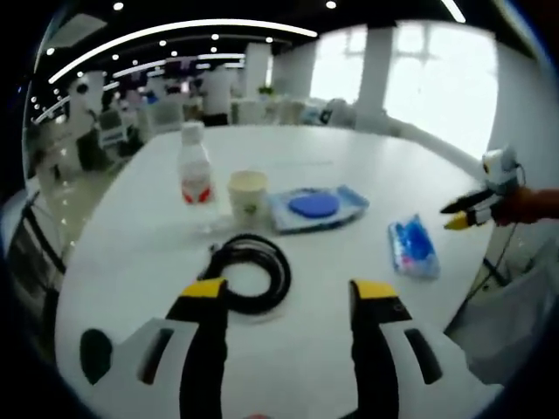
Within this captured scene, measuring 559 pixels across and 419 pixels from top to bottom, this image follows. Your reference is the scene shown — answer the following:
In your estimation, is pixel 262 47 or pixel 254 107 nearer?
pixel 254 107

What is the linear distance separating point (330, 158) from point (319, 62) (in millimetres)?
4260

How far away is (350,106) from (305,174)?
2.39 metres

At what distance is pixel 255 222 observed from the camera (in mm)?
308

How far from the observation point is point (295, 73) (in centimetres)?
423.5

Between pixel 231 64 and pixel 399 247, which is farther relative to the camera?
pixel 231 64

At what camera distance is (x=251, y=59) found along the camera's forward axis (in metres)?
4.06

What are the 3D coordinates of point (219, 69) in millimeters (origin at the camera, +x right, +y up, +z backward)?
(-883, 1797, -1861)

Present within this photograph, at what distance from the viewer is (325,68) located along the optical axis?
130.08 inches

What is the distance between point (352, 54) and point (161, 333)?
408.0cm

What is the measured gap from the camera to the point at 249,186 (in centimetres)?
27.6

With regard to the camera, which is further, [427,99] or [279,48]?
[279,48]

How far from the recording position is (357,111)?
1338 mm

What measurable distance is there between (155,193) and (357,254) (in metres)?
0.45

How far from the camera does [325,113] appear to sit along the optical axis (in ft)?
7.98

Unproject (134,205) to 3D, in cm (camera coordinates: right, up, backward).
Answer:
(-34.1, -0.1, -31.6)

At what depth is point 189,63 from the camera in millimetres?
1998

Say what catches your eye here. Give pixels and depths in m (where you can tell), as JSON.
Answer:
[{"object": "black cable coil", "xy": [251, 272]}, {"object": "tabletop", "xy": [350, 175], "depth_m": 0.549}, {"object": "water bottle", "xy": [195, 164]}, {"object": "blue disc", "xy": [315, 207], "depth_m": 0.364}]
